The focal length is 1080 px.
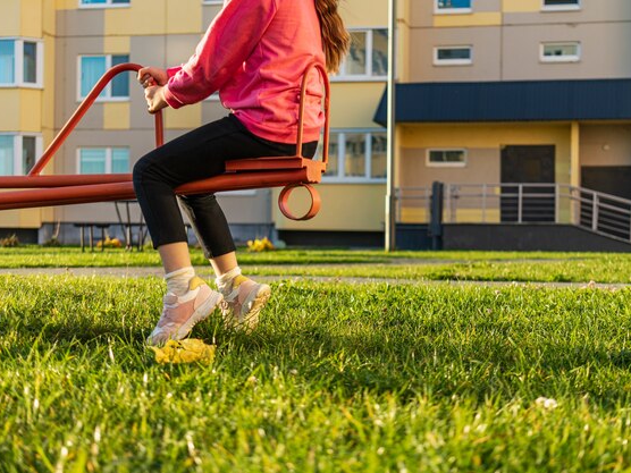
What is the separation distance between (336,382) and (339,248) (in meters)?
20.1

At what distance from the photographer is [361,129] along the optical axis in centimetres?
2799

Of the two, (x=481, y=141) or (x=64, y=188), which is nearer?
(x=64, y=188)

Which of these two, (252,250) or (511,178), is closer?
(252,250)

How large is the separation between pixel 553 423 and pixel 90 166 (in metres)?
28.5

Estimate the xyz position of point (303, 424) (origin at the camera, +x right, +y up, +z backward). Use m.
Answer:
(-0.03, -0.46, -2.61)

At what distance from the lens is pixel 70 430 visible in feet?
8.58

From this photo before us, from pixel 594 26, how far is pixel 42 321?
25.8 meters

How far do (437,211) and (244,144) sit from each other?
21044 mm

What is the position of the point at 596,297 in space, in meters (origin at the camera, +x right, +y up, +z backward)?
(1.78, -0.39, -6.81)

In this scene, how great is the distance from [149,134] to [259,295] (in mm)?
25839

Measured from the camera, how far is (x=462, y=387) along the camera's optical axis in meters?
3.24

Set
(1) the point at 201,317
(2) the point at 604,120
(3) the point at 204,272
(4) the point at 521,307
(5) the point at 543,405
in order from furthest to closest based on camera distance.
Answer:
(2) the point at 604,120
(3) the point at 204,272
(4) the point at 521,307
(1) the point at 201,317
(5) the point at 543,405

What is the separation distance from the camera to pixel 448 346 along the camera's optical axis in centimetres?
425

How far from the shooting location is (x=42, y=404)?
289 cm

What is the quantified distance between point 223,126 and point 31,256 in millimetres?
10849

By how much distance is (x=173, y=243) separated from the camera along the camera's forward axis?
14.5 ft

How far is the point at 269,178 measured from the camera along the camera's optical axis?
437 centimetres

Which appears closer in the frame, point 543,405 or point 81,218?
point 543,405

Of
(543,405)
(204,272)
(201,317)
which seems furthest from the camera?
(204,272)

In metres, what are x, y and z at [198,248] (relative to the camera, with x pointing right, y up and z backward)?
(-2.14, -0.23, -19.64)

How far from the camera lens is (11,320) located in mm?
4722

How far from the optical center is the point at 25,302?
18.1 ft
